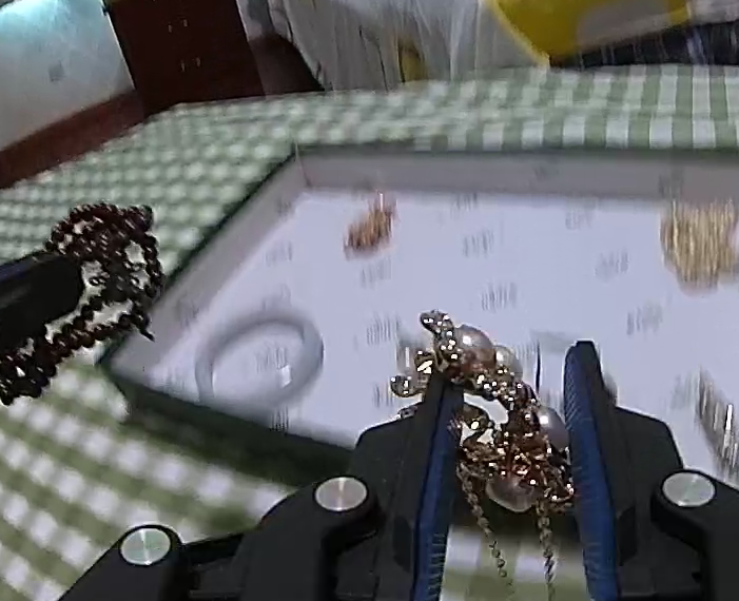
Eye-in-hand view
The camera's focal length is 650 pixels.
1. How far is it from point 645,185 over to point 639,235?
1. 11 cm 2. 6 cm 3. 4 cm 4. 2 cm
3. 4 cm
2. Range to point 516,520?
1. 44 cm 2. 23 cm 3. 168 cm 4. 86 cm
2. 23 cm
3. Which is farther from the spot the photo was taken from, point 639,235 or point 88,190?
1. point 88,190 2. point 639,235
1. point 88,190
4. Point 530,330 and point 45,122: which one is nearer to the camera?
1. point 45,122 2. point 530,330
2. point 530,330
